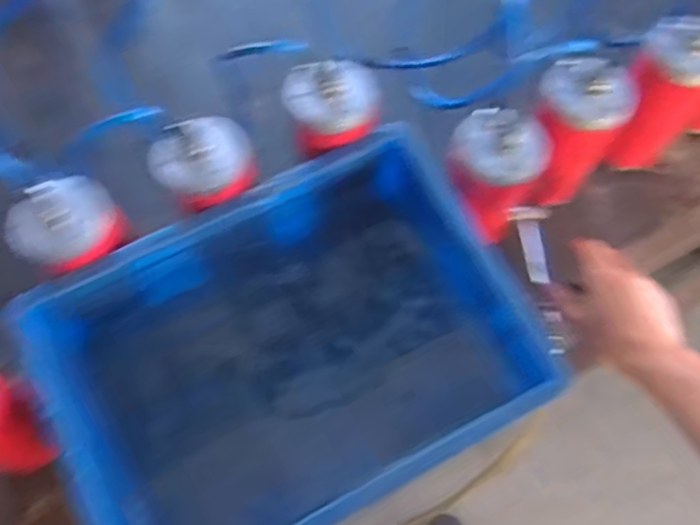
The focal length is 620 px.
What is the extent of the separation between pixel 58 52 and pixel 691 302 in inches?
71.36

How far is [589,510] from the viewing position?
4.140 ft

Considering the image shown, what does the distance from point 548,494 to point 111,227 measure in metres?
1.09

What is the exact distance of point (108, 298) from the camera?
56.7 cm

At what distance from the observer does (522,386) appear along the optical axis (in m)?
0.56

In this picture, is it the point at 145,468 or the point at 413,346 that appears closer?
the point at 145,468

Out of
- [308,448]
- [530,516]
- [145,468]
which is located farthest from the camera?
[530,516]

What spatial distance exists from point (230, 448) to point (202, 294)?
15.2 cm

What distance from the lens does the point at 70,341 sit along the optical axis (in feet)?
1.78

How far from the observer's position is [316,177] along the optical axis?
0.60 m

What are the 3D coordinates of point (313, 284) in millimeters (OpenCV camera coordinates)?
(-37, 23, 618)

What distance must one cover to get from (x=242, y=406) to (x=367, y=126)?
11.58 inches

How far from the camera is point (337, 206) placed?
0.60 m

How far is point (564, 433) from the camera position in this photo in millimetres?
1284

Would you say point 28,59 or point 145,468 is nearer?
point 145,468

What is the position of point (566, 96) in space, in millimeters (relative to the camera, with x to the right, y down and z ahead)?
(203, -155, 592)

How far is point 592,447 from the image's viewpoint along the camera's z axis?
126.8 cm

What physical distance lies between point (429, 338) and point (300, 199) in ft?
0.60

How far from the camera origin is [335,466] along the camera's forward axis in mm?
602

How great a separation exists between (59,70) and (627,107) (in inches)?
26.64

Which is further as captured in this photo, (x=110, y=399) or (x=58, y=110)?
(x=58, y=110)

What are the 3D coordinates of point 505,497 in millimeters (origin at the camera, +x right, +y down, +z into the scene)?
(334, 503, 1291)

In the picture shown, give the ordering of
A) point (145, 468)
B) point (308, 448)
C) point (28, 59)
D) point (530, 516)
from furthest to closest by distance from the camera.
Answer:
point (530, 516) → point (28, 59) → point (308, 448) → point (145, 468)
